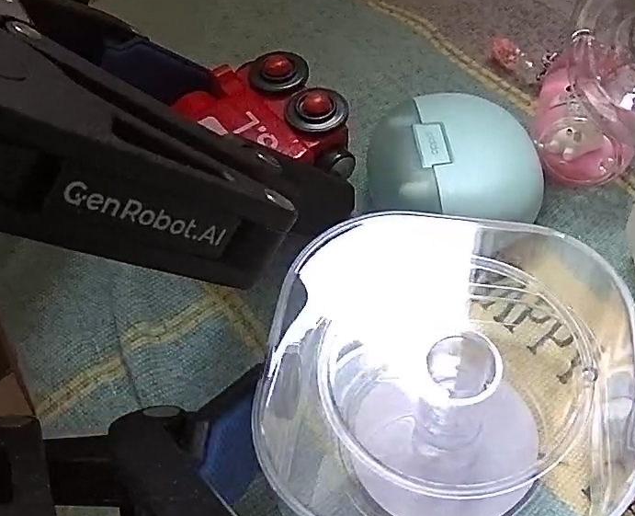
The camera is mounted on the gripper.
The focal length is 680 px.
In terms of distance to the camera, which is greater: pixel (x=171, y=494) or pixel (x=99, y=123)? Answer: pixel (x=99, y=123)
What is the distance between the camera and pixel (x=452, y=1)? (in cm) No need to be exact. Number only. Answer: 27
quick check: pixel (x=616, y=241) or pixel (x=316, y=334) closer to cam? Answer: pixel (x=316, y=334)
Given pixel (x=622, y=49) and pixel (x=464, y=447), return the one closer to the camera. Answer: pixel (x=464, y=447)
